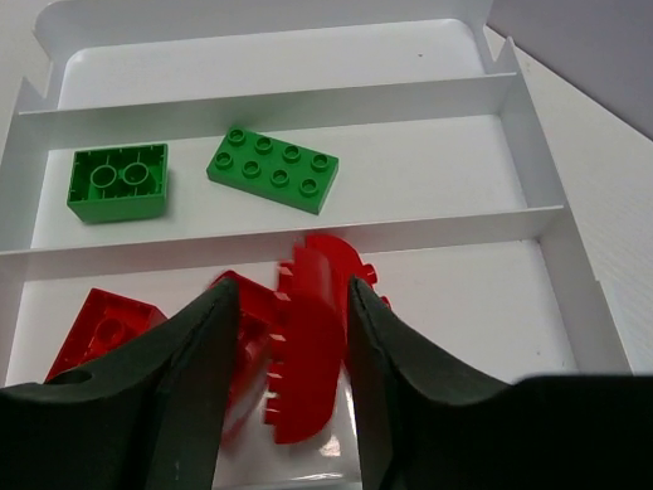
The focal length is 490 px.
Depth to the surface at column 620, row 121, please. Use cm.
28.6 centimetres, roughly.
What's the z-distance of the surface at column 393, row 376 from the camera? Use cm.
8.0 centimetres from the camera.
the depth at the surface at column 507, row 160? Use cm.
Estimated at 27.1 centimetres.
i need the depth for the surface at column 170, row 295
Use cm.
23.8 centimetres or so.
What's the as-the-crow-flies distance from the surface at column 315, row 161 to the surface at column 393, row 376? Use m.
Somewhere around 0.192 metres.
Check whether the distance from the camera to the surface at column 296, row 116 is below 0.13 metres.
nope
